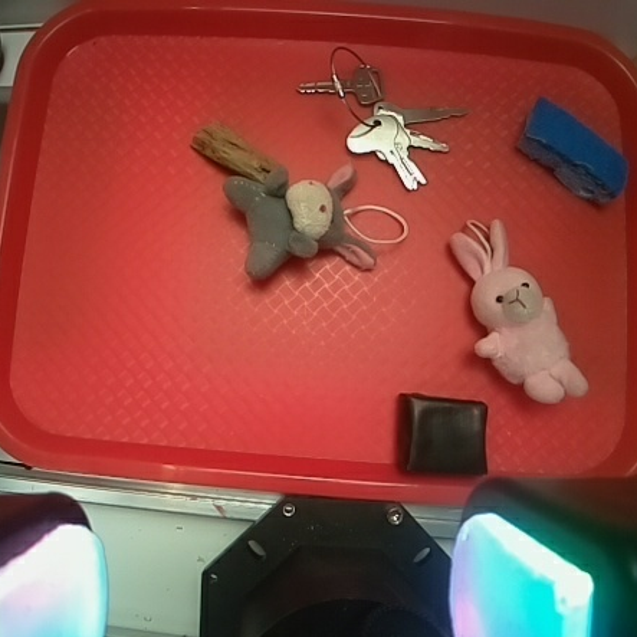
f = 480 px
Q1. For the blue sponge to be kept by the crop, which half of the frame should be trimmed off, left or right? Answer in JSON.
A1. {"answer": "left"}

Q2. If the image centre were the origin and the x-axis pointed right, would the bunny's x value be negative or positive? Answer in JSON.
A2. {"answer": "positive"}

